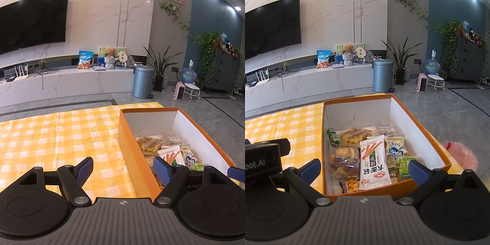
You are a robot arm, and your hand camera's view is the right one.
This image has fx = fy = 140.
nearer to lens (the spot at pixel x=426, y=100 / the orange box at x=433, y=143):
The orange box at x=433, y=143.
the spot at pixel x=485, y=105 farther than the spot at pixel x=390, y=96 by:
119 cm.
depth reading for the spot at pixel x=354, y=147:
35 cm.
